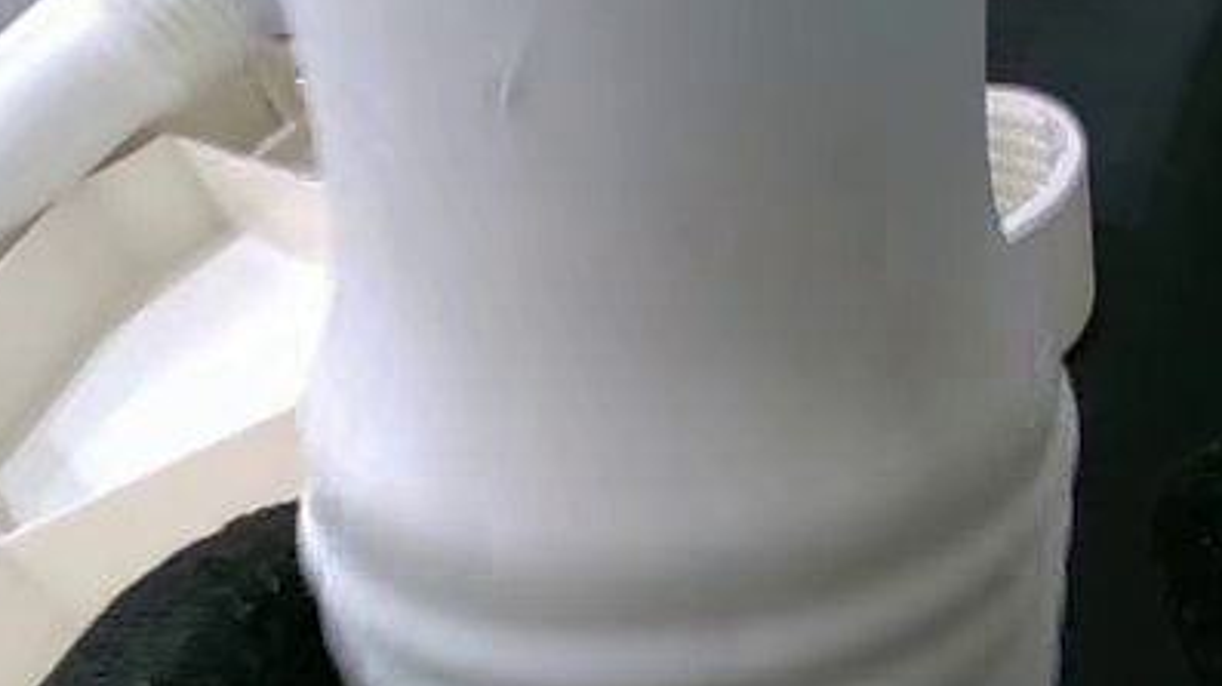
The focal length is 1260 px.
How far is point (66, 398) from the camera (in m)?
0.341
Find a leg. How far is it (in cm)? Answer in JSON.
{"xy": [691, 672], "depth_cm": 6.6}
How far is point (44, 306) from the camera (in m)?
0.343
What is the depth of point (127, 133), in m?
0.365
